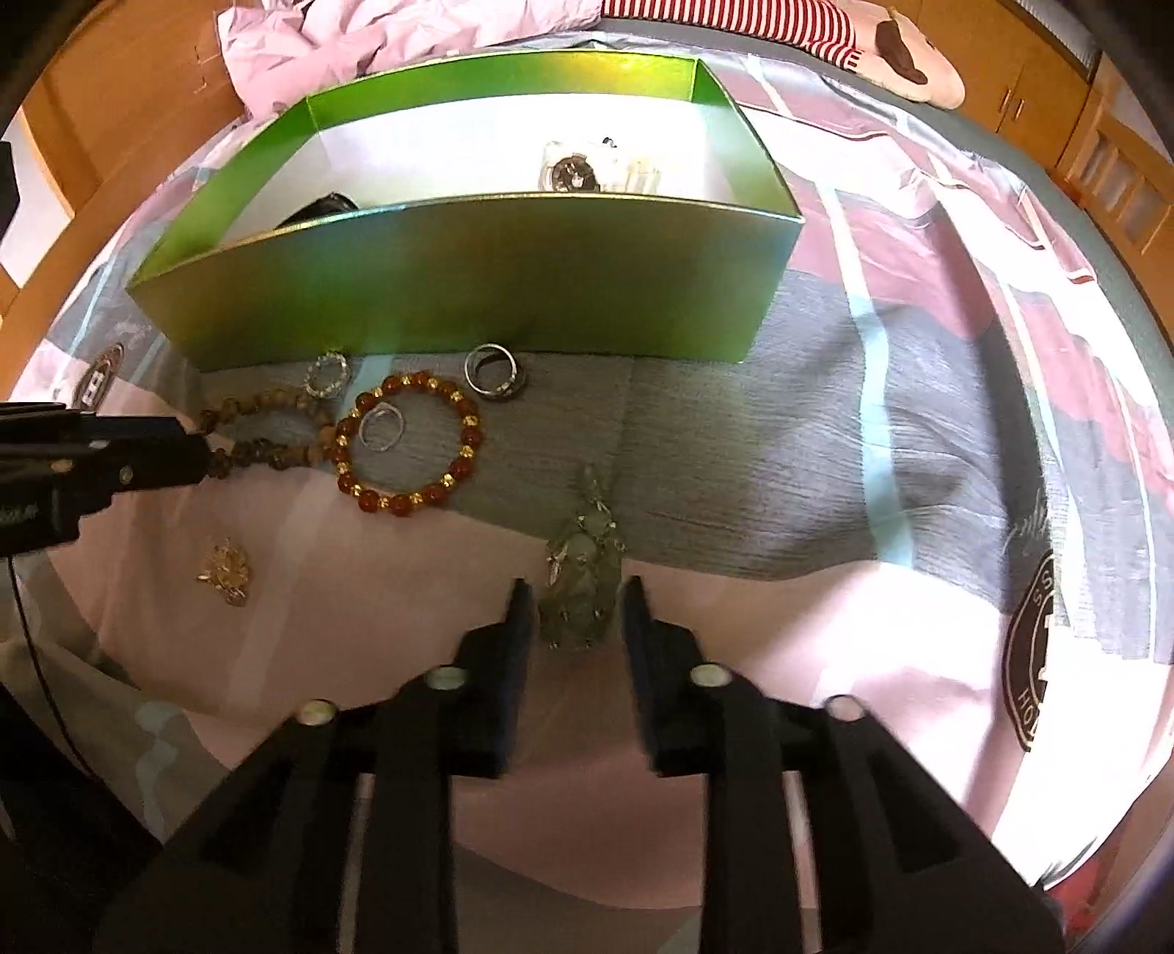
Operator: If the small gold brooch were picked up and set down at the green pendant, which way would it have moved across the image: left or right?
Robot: right
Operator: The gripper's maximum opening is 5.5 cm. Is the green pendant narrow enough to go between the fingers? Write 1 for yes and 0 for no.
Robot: 1
